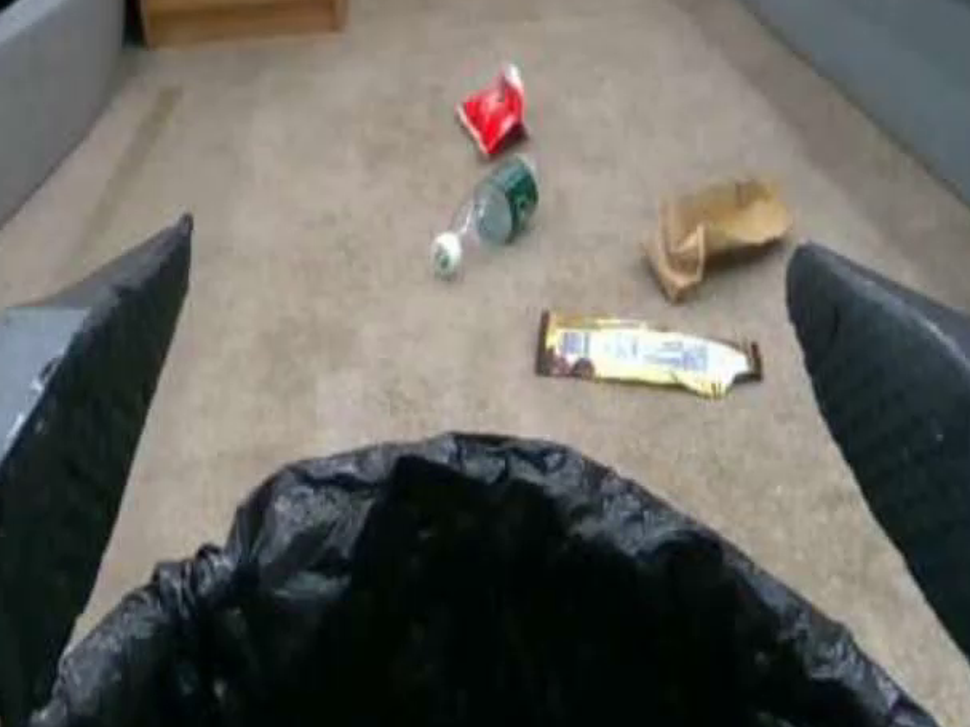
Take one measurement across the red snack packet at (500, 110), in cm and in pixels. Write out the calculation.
True span ≈ 9.9 cm
Edge pixels: (470, 136), (525, 90)
Span in pixels = √((525 − 470)² + (136 − 90)²) = 72 px
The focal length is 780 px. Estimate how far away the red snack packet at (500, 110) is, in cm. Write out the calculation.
Distance = focal length × true span / span in pixels = 780 × 9.9 / 72 = 107.2 cm
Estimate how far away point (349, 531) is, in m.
0.241
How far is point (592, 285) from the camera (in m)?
0.865
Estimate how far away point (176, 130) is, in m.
1.249
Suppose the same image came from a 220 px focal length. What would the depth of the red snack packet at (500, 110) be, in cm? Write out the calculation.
Distance = focal length × true span / span in pixels = 220 × 9.9 / 72 = 30.2 cm
